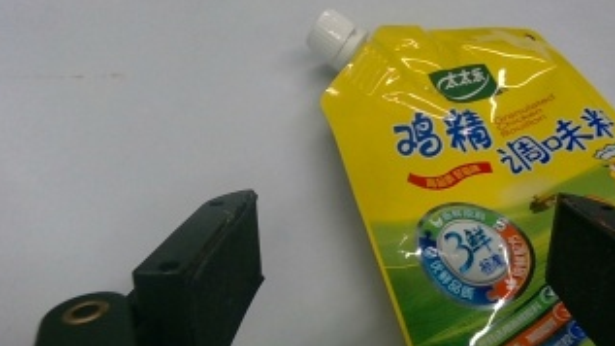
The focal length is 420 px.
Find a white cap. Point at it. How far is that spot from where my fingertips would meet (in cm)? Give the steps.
Where the fingertips would meet: at (398, 222), depth ≈ 11.4 cm
White cap: at (336, 39), depth ≈ 18.4 cm
Forward = object depth - fingertip depth = 18.4 - 11.4 = 7.0 cm
Right of the fingertips ≈ -2.1 cm
Down from the fingertips ≈ -7.5 cm
Distance = sqrt(forward^2 + right^2 + down^2) = sqrt(7.0^2 + (-2.1)^2 + (-7.5)^2) = 10.5 cm
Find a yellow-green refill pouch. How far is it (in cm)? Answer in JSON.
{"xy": [476, 129], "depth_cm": 18.9}
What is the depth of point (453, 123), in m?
0.187
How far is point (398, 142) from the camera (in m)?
0.172
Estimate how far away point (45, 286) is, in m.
0.134
